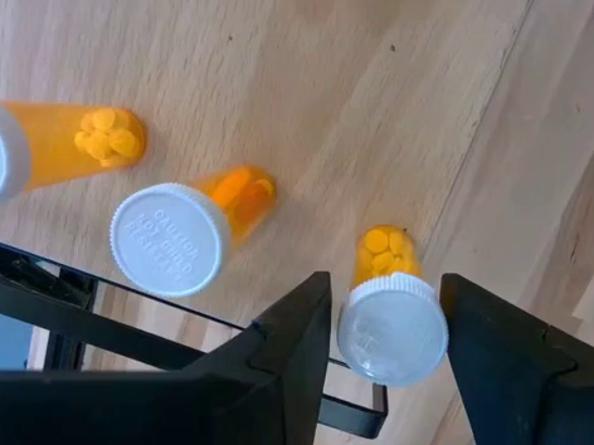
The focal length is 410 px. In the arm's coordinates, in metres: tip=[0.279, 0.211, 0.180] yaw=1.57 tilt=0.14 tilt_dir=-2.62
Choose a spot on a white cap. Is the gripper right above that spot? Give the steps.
White cap: pixel (392, 329)
Spot straight below the gripper: (394, 293)
Gap right in the image ≈ -0.001 m
Gap up in the image ≈ 0.000 m
Image right, in the arm's axes = (cos(yaw), sin(yaw)) = (cos(1.57), sin(1.57)) = (0.001, 1.000)
Image up, in the arm's axes = (-sin(yaw), cos(yaw)) = (-1.000, 0.001)
Move = gap right × image right + gap up × image up = -0.001 × (0.001, 1.000) + 0.000 × (-1.000, 0.001) = (0.000, -0.001) m
New position = tip + move = (0.279, 0.211) + (0.000, -0.001) = (0.279, 0.210) m
Length of the move = √(0.000² + (-0.001)²) = 0.001 m
Lined up (within 0.02 m)? 0.001 < 0.02, so yes
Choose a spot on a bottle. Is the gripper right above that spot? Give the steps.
Bottle: pixel (28, 145)
Spot straight below the gripper: (394, 293)
Gap right in the image ≈ -0.086 m
Gap up in the image ≈ 0.040 m
Image right, in the arm's axes = (cos(yaw), sin(yaw)) = (cos(1.57), sin(1.57)) = (0.001, 1.000)
Image up, in the arm's axes = (-sin(yaw), cos(yaw)) = (-1.000, 0.001)
Move = gap right × image right + gap up × image up = -0.086 × (0.001, 1.000) + 0.040 × (-1.000, 0.001) = (-0.040, -0.086) m
New position = tip + move = (0.279, 0.211) + (-0.040, -0.086) = (0.239, 0.125) m
Length of the move = √((-0.040)² + (-0.086)²) = 0.095 m
Lined up (within 0.02 m)? 0.095 ≥ 0.02, so no
